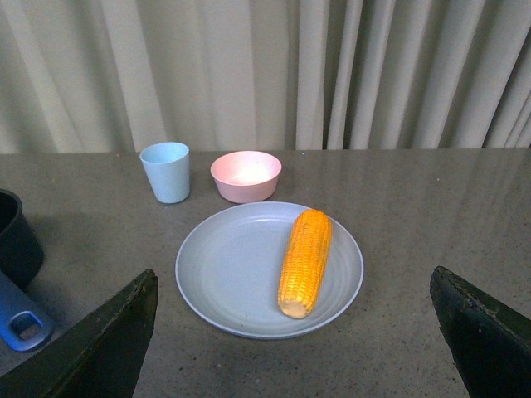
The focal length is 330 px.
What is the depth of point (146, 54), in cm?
59.3
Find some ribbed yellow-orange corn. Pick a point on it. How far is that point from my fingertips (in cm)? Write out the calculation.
Where the fingertips would meet: pixel (291, 277), depth: about 10.0 cm
Ribbed yellow-orange corn: pixel (309, 246), depth: about 38.5 cm
Forward = object depth - fingertip depth = 38.5 - 10.0 = 28.5 cm
Right of the fingertips: about 4.2 cm
Down from the fingertips: about 2.9 cm
Distance = sqrt(forward^2 + right^2 + down^2) = sqrt(28.5^2 + 4.2^2 + 2.9^2) = 29.0 cm
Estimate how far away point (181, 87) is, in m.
0.669
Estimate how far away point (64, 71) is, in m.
0.624
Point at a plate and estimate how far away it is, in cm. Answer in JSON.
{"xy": [229, 260], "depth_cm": 42.9}
